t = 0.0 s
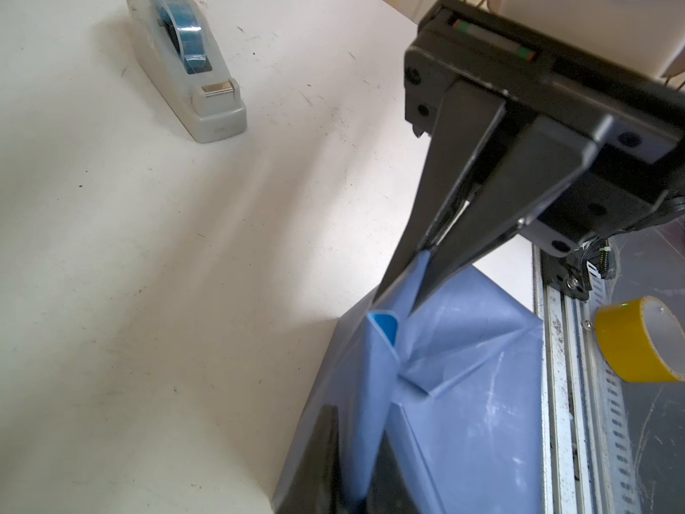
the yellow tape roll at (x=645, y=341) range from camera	0.31 m
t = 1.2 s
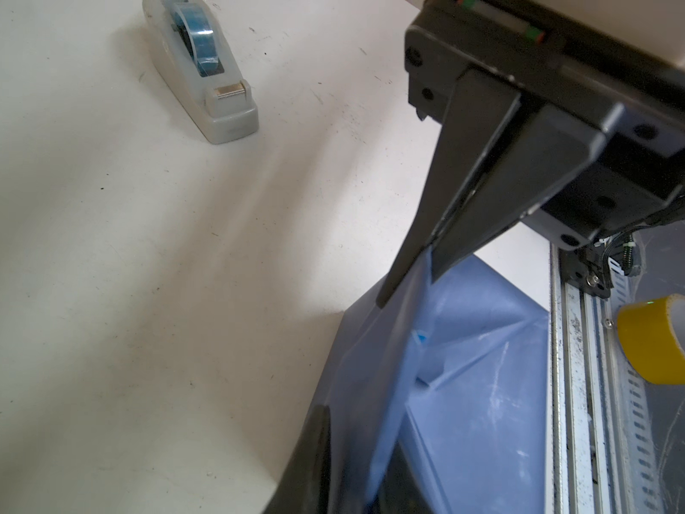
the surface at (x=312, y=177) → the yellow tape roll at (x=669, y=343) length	0.42 m
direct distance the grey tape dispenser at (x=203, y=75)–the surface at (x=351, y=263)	0.20 m
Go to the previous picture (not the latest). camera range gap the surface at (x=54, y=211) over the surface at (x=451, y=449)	0.08 m
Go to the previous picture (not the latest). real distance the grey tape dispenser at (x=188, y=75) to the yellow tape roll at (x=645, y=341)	0.53 m
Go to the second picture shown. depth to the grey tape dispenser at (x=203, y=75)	0.25 m
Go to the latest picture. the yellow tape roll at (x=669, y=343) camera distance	0.30 m
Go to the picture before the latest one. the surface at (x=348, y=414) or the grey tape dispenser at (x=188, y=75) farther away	the grey tape dispenser at (x=188, y=75)
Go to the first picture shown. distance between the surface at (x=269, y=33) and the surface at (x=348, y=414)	0.41 m
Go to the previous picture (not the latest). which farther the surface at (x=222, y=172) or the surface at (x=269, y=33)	the surface at (x=269, y=33)
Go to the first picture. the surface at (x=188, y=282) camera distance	0.22 m
